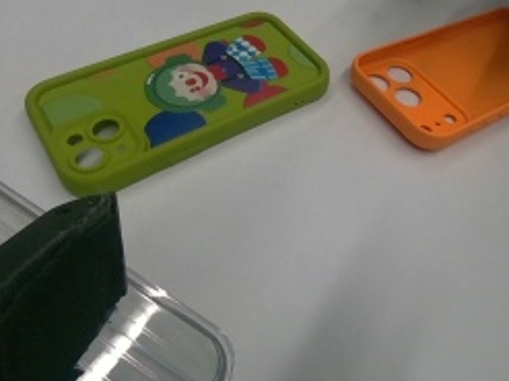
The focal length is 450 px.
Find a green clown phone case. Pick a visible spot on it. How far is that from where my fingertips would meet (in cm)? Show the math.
Where the fingertips would meet: at (338, 209), depth ≈ 11.4 cm
Green clown phone case: at (141, 110), depth ≈ 22.6 cm
Forward = object depth - fingertip depth = 22.6 - 11.4 = 11.2 cm
Right of the fingertips ≈ -9.0 cm
Down from the fingertips ≈ -4.3 cm
Distance = √(forward² + right² + down²) = √(11.2² + (-9.0)² + (-4.3)²) = 15.0 cm
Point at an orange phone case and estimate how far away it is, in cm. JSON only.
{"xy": [456, 75], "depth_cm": 28.1}
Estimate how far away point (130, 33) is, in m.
0.278
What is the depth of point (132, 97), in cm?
23.1
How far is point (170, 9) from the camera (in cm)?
29.7
